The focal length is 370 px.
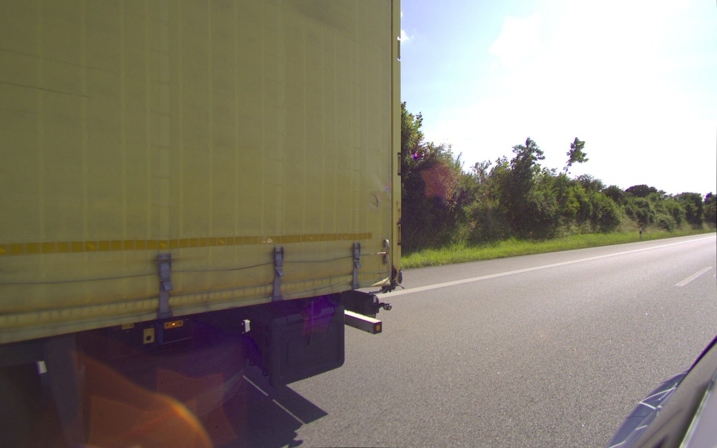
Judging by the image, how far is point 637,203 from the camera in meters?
46.6

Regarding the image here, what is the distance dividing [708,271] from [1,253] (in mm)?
15426

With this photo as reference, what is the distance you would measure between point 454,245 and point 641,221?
1589 inches

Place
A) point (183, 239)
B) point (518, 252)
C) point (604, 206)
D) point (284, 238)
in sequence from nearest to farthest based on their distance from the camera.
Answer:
point (183, 239)
point (284, 238)
point (518, 252)
point (604, 206)

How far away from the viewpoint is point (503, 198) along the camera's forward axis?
2652 centimetres

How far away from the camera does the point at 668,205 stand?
195 ft

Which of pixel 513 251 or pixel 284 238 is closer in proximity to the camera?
pixel 284 238

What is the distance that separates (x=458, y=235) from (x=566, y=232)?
43.8 feet

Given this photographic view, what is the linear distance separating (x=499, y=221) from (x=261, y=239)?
23.6 metres

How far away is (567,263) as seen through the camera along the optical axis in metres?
13.1

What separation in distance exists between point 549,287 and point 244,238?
315 inches

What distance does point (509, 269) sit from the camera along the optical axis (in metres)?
11.5

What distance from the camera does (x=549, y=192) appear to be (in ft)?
91.7

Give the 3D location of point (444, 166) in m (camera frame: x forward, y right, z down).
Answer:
(16.93, 4.14, -2.35)

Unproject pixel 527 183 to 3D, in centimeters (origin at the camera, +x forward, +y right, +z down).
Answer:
(2684, 1258, -250)

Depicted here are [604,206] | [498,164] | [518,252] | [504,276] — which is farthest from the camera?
[604,206]

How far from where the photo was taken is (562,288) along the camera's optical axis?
8224 mm

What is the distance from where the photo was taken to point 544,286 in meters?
8.38

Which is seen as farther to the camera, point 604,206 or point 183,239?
point 604,206

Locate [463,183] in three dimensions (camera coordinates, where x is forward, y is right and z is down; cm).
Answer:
(2101, 621, -199)

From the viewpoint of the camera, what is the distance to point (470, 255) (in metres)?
15.0

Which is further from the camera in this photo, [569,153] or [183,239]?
[569,153]

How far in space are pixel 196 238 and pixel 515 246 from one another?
18.4 meters
